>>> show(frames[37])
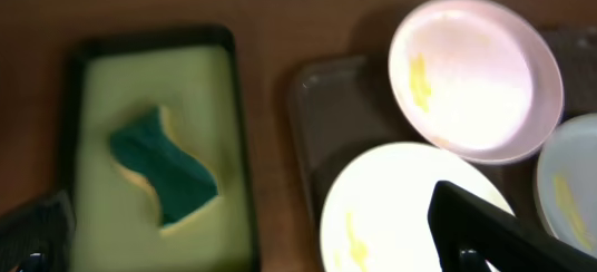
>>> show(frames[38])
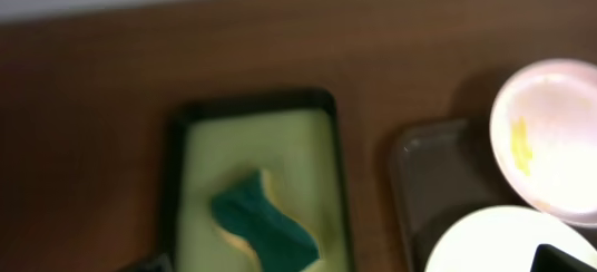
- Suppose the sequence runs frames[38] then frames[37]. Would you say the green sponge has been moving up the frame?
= yes
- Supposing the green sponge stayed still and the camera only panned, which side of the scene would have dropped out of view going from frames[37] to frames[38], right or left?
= right
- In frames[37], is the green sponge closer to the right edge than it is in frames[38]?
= no
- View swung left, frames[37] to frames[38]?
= yes
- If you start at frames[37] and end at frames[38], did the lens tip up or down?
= up
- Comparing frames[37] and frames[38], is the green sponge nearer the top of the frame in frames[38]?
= no
